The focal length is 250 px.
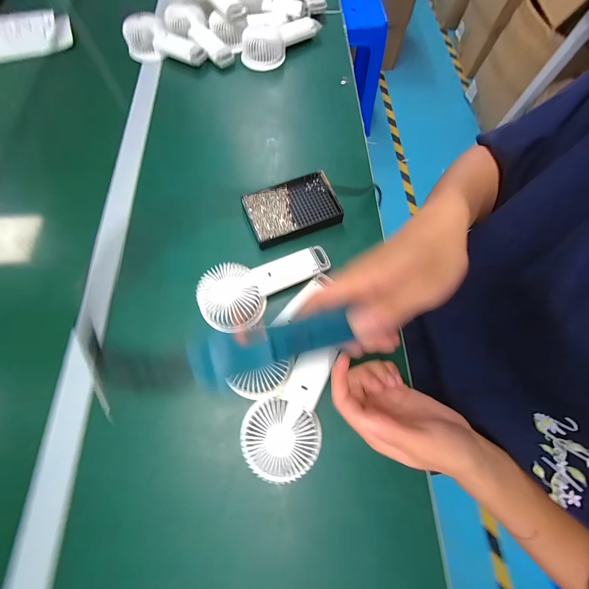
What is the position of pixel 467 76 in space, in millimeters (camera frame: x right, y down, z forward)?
(1074, -1357, 1552)

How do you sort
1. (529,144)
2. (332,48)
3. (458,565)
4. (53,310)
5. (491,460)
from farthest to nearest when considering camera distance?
(458,565) → (53,310) → (332,48) → (529,144) → (491,460)

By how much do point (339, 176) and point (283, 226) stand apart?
14.5 cm

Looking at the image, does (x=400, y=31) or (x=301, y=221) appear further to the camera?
(x=400, y=31)

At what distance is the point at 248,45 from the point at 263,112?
0.513 feet

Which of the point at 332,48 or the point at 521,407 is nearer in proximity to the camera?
the point at 521,407

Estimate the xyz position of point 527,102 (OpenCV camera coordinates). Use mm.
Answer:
(871, -717, 935)

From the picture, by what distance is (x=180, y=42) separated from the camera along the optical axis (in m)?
0.495

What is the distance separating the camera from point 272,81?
19.53 inches

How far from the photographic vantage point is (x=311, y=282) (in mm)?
338

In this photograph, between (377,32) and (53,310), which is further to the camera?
(377,32)

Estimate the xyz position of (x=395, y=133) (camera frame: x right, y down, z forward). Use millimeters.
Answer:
(575, -917, 1418)

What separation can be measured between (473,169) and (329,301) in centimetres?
24.4

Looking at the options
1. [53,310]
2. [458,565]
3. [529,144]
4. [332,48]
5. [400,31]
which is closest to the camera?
[529,144]

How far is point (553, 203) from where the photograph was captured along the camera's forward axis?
0.209 metres

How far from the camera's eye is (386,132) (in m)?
1.389

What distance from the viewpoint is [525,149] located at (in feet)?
0.811

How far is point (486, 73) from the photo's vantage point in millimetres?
1311

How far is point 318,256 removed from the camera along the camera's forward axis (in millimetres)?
355

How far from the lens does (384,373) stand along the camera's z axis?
245 millimetres

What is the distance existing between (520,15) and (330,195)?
5.295 ft

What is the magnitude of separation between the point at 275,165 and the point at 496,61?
164.1 centimetres

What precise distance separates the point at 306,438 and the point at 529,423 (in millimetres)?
214
